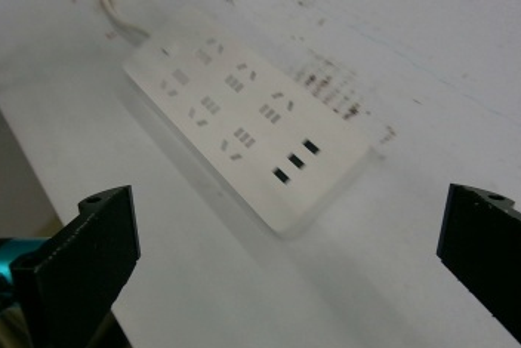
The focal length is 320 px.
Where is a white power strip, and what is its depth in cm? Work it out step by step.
Pixel: (281, 148)
Endpoints: (203, 153), (282, 74)
Apparent size = √((282 - 203)² + (153 - 74)²) = 112 px
Real size ≈ 8.3 cm
Depth = focal length · real size / apparent size = 320 · 8.3 / 112 = 23.7 cm
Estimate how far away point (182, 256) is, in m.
0.245
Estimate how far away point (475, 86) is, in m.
0.233
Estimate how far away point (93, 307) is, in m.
0.074
